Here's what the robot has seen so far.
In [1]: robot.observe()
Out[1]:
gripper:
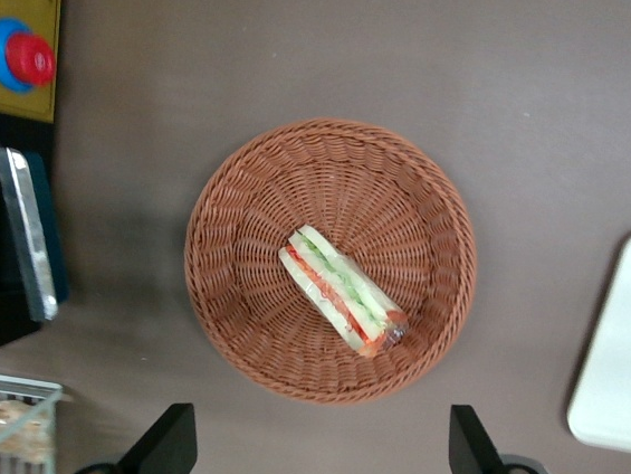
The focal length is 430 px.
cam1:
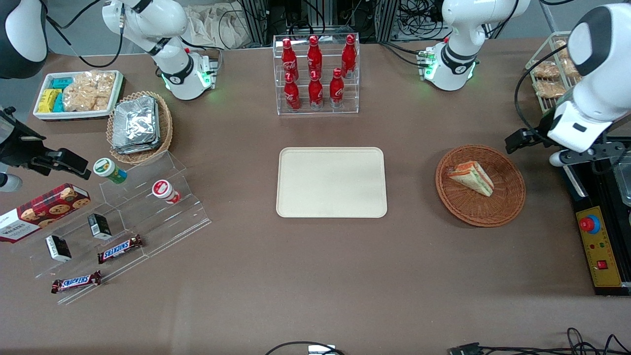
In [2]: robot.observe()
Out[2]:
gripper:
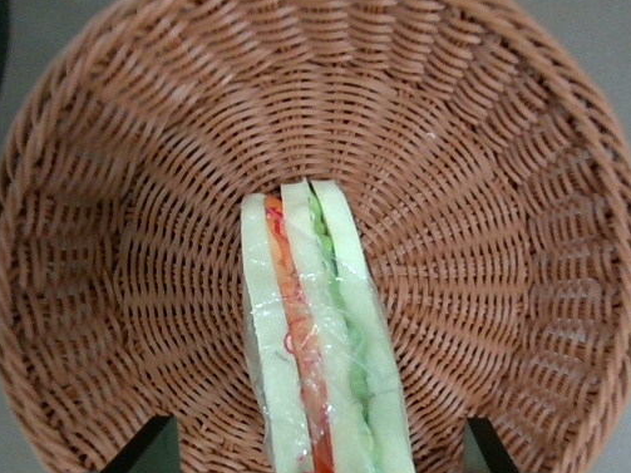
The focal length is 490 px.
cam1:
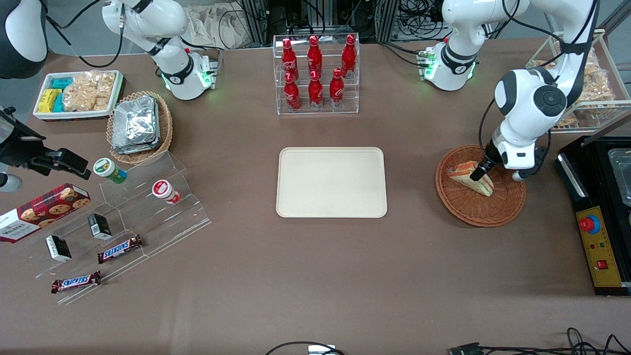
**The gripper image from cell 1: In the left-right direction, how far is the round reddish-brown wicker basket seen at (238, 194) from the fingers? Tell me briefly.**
Should be 10.9 centimetres left.

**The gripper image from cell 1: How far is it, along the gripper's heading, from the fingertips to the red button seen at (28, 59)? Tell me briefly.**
I'd say 24.9 centimetres.

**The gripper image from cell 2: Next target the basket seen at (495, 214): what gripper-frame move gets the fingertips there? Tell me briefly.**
About 8.1 centimetres right, 6.6 centimetres up and 9.5 centimetres forward.

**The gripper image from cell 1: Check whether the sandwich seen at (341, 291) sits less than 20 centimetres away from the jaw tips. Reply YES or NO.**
NO.

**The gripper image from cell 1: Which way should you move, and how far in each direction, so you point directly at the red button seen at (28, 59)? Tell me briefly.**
About 27.2 centimetres left and 19.8 centimetres up.

